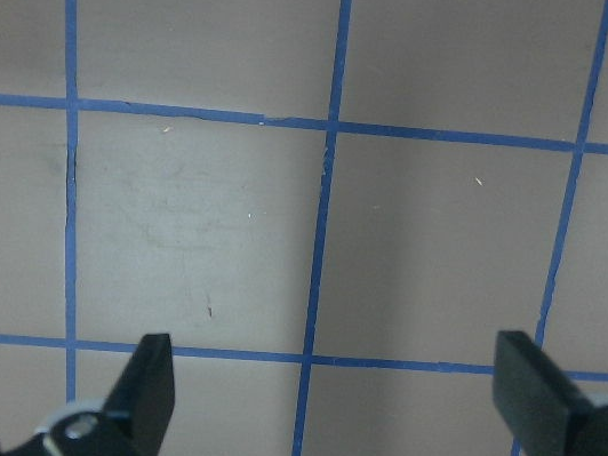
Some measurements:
range to pixel (119,453) = 8.8 cm
distance pixel (119,453) to pixel (598,344) = 54.6 cm
camera depth of pixel (21,297) = 46.9 cm
range to pixel (94,60) = 42.2 cm
farther object (pixel (526,222) | pixel (41,29)) = pixel (526,222)
depth reading for pixel (423,60) = 44.2 cm
